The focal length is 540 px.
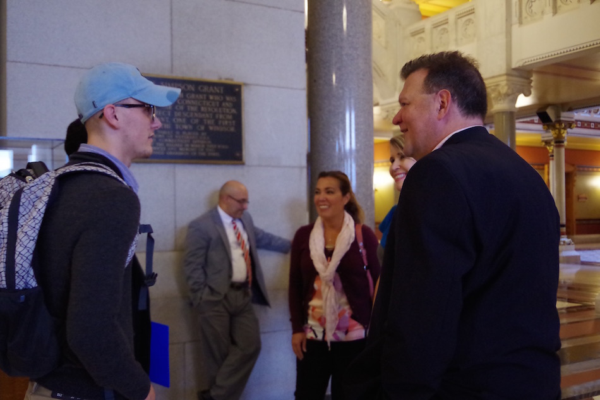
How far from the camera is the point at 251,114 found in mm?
4363

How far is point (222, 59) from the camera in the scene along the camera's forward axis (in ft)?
14.0

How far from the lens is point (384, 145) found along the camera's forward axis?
2270 centimetres

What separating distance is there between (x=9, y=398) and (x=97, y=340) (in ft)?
5.82

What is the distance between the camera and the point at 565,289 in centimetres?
853

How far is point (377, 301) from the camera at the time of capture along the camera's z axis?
158 cm

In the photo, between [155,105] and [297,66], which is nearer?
[155,105]

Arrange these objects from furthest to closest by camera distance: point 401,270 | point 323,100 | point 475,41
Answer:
point 475,41 → point 323,100 → point 401,270

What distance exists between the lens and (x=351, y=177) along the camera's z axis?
4840 millimetres

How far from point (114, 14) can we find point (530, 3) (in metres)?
11.3

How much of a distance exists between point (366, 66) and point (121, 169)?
12.0 feet

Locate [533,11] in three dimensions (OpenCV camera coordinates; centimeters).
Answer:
(536, -434, 1240)

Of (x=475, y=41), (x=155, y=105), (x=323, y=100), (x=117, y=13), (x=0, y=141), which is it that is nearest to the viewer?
(x=155, y=105)

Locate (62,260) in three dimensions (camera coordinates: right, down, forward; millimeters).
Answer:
(-665, 168, 1510)

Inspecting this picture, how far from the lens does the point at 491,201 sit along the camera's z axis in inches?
54.8

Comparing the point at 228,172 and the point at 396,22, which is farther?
the point at 396,22

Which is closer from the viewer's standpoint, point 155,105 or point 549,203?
point 549,203

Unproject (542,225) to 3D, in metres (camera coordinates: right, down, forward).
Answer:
(0.65, 0.07, 1.44)

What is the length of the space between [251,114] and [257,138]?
20 centimetres

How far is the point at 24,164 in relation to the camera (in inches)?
125

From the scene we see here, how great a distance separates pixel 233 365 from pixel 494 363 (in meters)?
2.93

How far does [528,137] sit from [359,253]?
21.4m

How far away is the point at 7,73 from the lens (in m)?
3.55
